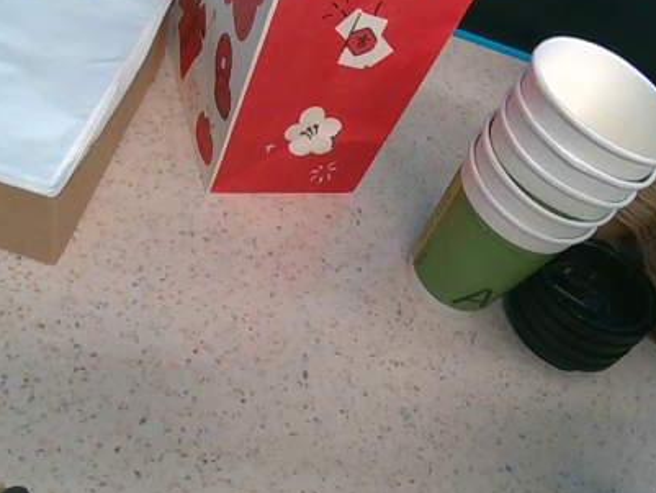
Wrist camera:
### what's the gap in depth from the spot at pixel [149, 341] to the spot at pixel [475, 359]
0.071 metres

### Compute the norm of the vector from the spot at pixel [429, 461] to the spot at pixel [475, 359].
0.085 metres

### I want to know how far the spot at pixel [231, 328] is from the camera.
0.368 metres

